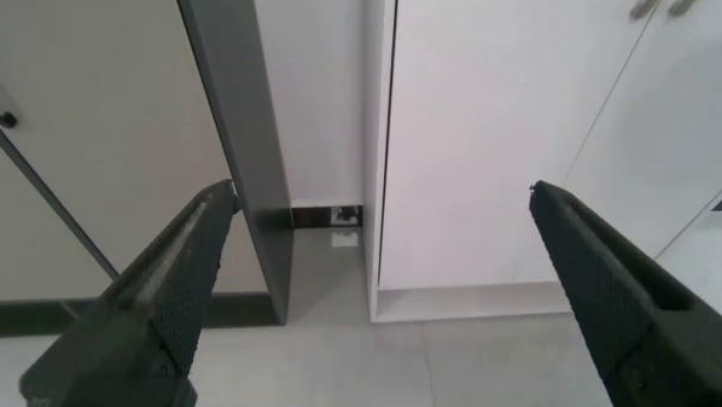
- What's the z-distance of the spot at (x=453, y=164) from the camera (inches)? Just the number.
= 21.1
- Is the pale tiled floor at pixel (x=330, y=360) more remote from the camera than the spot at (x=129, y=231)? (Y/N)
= Y
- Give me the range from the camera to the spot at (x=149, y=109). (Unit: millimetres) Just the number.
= 452
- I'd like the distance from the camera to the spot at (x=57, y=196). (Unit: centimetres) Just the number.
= 53.8
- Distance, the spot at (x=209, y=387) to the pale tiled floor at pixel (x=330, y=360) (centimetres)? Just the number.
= 23.5
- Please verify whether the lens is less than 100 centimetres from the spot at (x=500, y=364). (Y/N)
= Y
